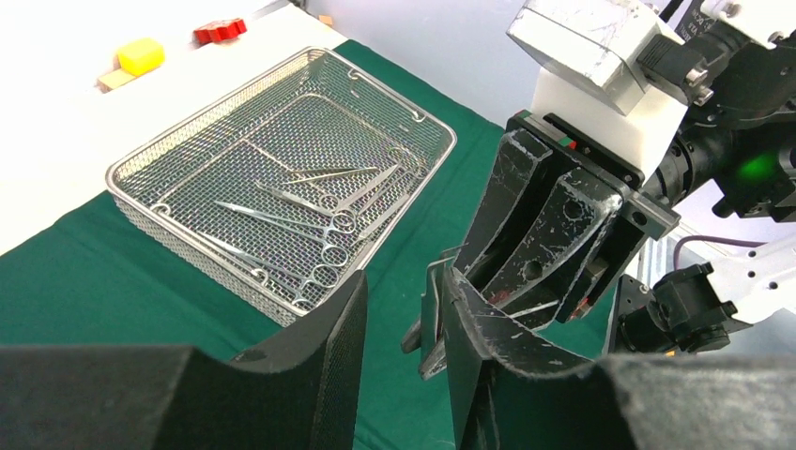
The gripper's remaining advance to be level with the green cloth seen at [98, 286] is 11.7 centimeters.
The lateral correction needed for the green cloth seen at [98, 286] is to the left.
